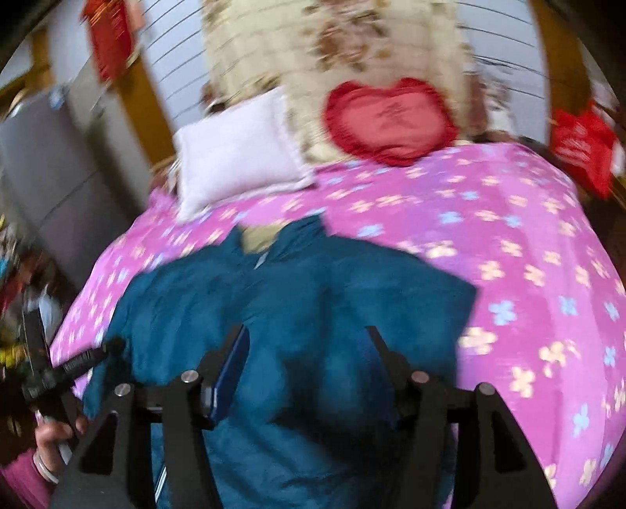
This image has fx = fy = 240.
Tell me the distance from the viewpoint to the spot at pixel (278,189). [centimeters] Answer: approximately 62.9 cm
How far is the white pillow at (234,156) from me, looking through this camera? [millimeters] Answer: approximately 619 mm
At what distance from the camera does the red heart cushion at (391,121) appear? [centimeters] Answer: approximately 60.8 cm
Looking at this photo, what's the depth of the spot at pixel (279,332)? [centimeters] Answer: approximately 24.4 cm
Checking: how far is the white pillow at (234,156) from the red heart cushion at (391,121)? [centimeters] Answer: approximately 49.0 cm
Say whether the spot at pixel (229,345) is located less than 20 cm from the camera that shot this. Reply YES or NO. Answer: YES
